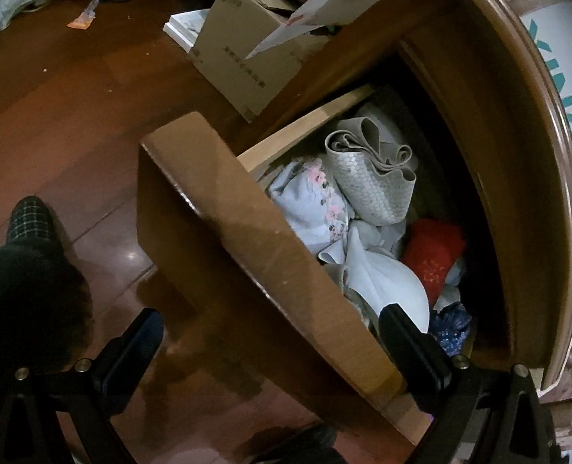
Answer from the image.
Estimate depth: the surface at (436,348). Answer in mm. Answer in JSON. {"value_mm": 73}
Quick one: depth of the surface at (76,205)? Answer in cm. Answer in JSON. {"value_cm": 31.9}
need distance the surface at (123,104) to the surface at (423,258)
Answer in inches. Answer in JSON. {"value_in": 21.9}
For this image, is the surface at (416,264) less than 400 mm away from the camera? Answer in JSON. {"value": true}
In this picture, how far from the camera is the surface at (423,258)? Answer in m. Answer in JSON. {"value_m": 0.226}
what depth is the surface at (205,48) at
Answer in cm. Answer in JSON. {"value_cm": 43.8}
